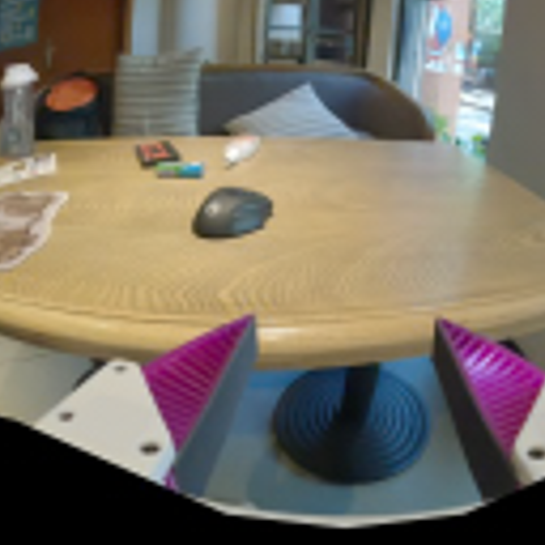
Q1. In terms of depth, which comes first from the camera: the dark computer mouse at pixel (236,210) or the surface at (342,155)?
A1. The dark computer mouse at pixel (236,210)

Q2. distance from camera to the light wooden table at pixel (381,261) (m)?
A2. 0.410 metres

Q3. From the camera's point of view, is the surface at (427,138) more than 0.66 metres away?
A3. Yes

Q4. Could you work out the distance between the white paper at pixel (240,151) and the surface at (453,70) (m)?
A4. 1.655 metres

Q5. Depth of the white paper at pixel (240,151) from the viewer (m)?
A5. 0.693 metres

